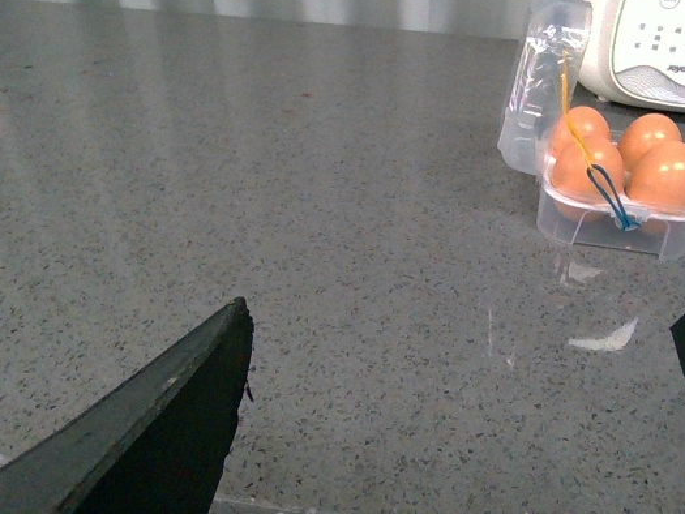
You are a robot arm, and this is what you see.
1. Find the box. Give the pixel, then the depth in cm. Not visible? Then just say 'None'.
[653, 234], 31cm
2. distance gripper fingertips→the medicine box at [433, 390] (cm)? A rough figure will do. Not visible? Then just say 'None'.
None
